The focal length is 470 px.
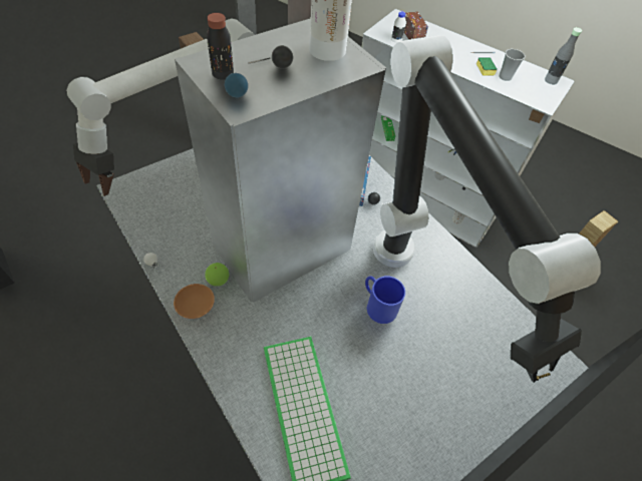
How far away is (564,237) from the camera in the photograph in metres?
0.790

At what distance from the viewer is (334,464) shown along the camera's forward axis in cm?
107.8

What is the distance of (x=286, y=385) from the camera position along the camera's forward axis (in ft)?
3.868

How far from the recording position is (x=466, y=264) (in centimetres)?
145.6

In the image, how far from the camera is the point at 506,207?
83.3cm

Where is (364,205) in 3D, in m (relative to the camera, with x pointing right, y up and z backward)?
(0.146, 0.115, -1.571)

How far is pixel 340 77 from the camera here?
3.036 ft

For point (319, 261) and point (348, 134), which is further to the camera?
point (319, 261)

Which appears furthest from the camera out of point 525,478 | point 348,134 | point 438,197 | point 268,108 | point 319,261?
point 438,197

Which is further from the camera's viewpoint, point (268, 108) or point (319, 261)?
point (319, 261)

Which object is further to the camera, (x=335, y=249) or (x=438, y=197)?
(x=438, y=197)

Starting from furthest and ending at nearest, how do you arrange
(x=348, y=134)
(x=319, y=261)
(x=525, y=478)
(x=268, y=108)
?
(x=525, y=478) > (x=319, y=261) > (x=348, y=134) > (x=268, y=108)

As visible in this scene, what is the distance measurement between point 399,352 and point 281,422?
364 mm

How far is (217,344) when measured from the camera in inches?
49.21

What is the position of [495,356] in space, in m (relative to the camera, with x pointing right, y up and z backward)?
(0.473, -0.315, -1.280)

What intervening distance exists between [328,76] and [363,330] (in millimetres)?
691

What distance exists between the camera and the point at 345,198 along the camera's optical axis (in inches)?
48.13

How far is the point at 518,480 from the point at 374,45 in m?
2.046

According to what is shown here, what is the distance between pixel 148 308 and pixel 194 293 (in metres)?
1.081

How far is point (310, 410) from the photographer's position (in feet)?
3.761

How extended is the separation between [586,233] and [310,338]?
1.596 m

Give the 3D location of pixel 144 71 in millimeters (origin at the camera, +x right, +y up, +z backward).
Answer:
(-462, 444, -1236)

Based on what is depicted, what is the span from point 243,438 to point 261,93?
78.3 centimetres
